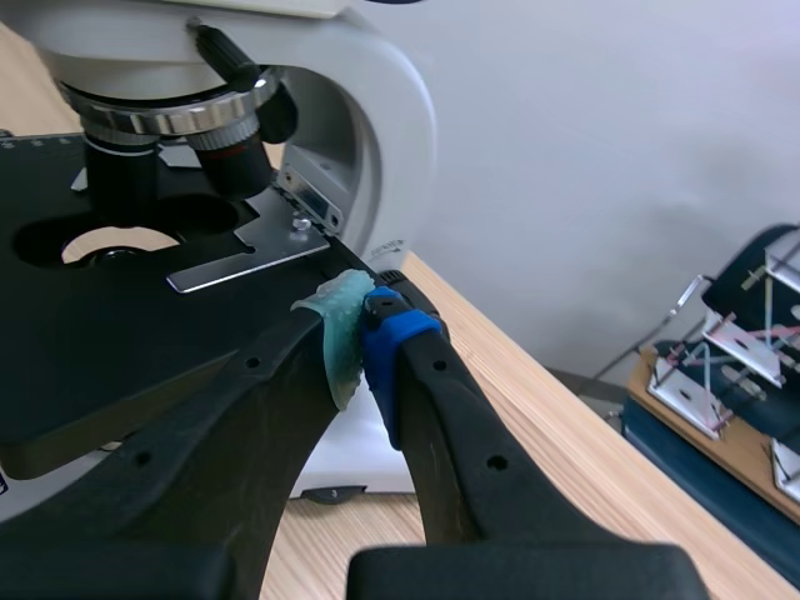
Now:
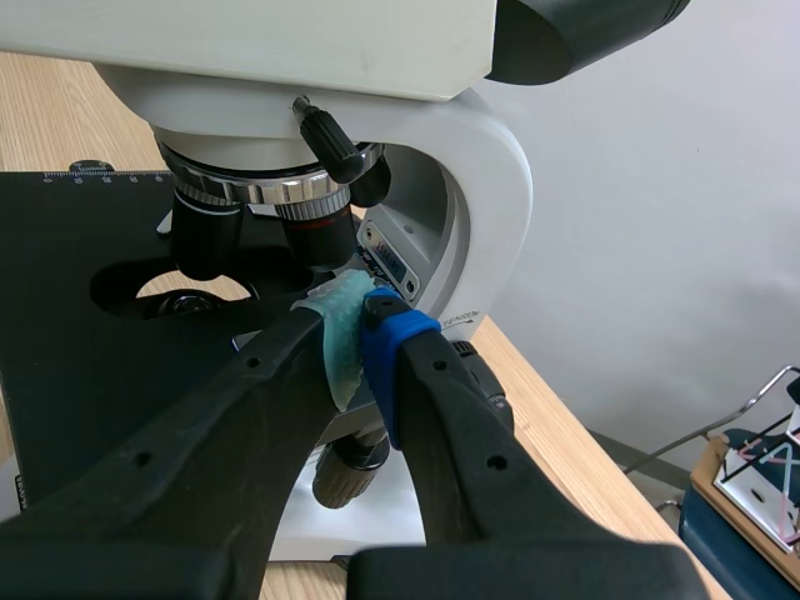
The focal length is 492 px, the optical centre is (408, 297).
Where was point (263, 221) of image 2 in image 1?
[183, 175]
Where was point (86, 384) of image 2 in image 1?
[33, 334]
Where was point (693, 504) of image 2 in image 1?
[632, 412]
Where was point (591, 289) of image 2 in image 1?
[519, 230]
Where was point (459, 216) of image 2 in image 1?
[368, 145]
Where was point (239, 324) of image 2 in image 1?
[176, 267]
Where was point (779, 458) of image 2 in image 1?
[699, 358]
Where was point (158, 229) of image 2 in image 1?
[73, 187]
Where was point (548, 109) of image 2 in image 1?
[455, 57]
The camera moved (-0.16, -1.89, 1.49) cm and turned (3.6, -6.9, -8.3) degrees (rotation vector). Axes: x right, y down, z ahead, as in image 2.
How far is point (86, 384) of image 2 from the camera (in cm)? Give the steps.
Same point in image 1: (33, 334)
Lens distortion: small
With the camera's turn undone = (33, 334) rotated by (-3.6, 6.9, 8.3) degrees = (115, 315)
Parallax in y = 315 - 384 = -69 px
Pixels from centre = 315 - 297 = 18 px
Depth = (focal length * move down - pixels from centre * move ahead) / parallax = (492 * (-1.89) - 18 * 1.49) / (-69) = (-929.88 - 26.82) / (-69) = -956.7 / (-69) = 13.9 cm
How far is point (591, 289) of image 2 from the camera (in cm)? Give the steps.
Same point in image 1: (519, 230)
Lens distortion: small
With the camera's turn undone = (519, 230) rotated by (-3.6, 6.9, 8.3) degrees = (589, 281)
Parallax in y = 281 - 289 = -8 px, too small to triangulate
Estimated depth ~ 117.3 cm
